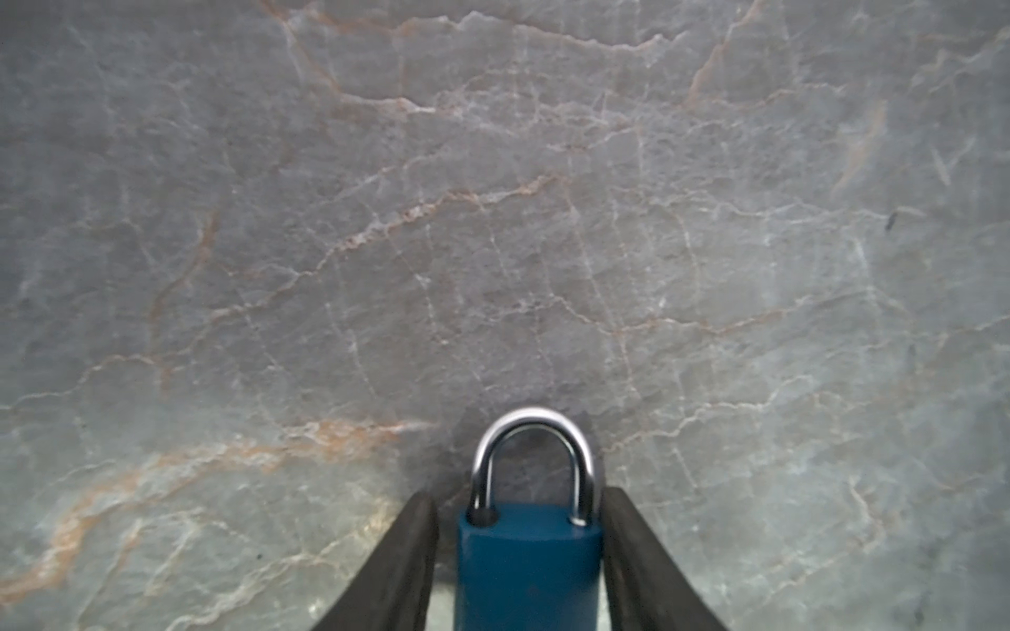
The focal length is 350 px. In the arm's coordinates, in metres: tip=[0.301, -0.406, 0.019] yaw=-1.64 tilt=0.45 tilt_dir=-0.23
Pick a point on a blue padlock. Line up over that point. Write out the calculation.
Blue padlock: pixel (527, 563)
Going straight down, the gripper lands at: (508, 515)
Offset right in the image ≈ 0.003 m
Offset up in the image ≈ -0.004 m
Image right, in the arm's axes = (cos(yaw), sin(yaw)) = (cos(-1.64), sin(-1.64)) = (-0.069, -0.998)
Image up, in the arm's axes = (-sin(yaw), cos(yaw)) = (0.998, -0.069)
Move = offset right · image right + offset up · image up = 0.003 · (-0.069, -0.998) + (-0.004) · (0.998, -0.069) = (-0.004, -0.003) m
New position = tip + move = (0.301, -0.406) + (-0.004, -0.003) = (0.297, -0.409) m
Distance to move = √((-0.004)² + (-0.003)²) = 0.005 m
Already lined up (within 0.02 m)? 0.005 < 0.02, so yes
